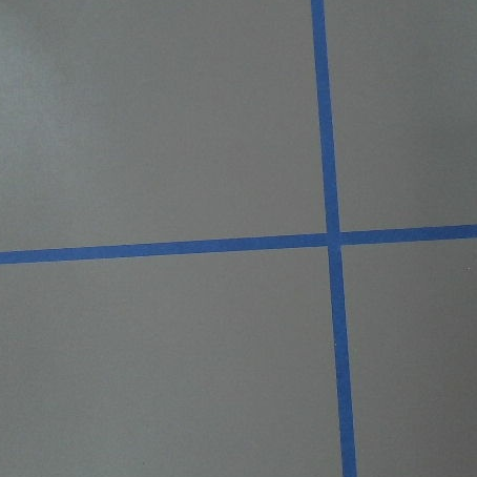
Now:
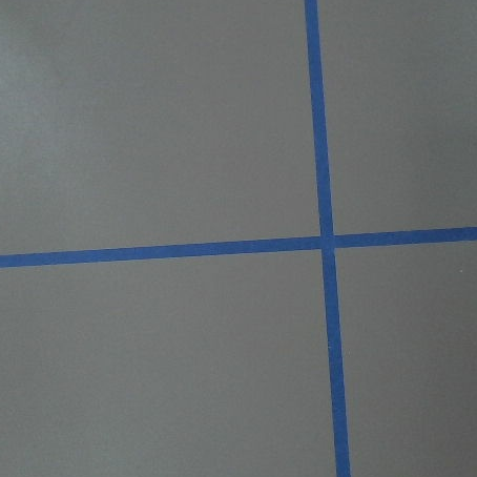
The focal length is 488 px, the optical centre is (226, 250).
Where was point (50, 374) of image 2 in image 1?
[54, 372]
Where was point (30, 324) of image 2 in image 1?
[34, 321]
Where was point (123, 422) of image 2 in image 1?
[127, 420]
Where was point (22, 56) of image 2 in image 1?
[27, 52]
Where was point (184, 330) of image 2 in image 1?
[189, 327]
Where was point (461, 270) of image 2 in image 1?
[469, 267]
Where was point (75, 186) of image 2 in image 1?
[79, 182]
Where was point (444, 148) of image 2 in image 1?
[452, 145]
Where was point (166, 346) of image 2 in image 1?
[171, 343]
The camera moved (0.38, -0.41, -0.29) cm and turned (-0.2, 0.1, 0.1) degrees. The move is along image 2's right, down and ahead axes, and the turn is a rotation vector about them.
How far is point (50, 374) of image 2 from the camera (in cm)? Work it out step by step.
In image 1: (54, 372)
Lens distortion: small
With the camera's turn undone = (54, 372) rotated by (0.2, -0.1, -0.1) degrees = (53, 371)
Disparity in x = 53 - 50 = 3 px, too small to triangulate
Estimated depth ≈ 39.2 cm
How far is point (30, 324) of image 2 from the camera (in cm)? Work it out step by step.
In image 1: (34, 321)
Lens distortion: small
With the camera's turn undone = (34, 321) rotated by (0.2, -0.1, -0.1) degrees = (33, 320)
Disparity in y = 320 - 324 = -4 px, too small to triangulate
Estimated depth ≈ 39.8 cm
